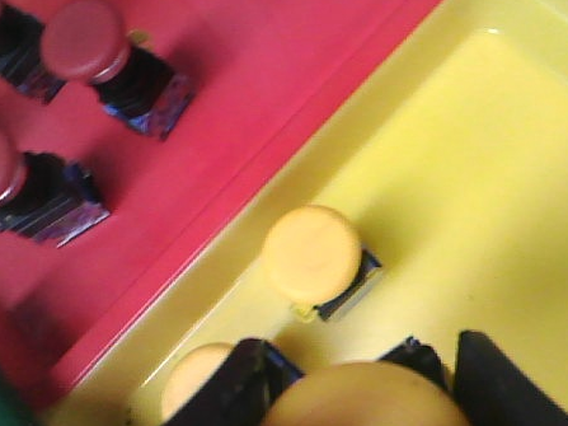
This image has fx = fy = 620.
Say which is nearer to the lens: the red tray at column 278, row 14 or the yellow button at column 313, row 247. Reply in plain English. -> The yellow button is closer to the camera.
open gripper how much for the yellow button at column 313, row 247? Roughly is fine. Reply in plain English. -> Looks like 0.04 m.
The yellow tray at column 555, row 195 — depth? Roughly is fine. Reply in plain English. -> Around 0.30 m.
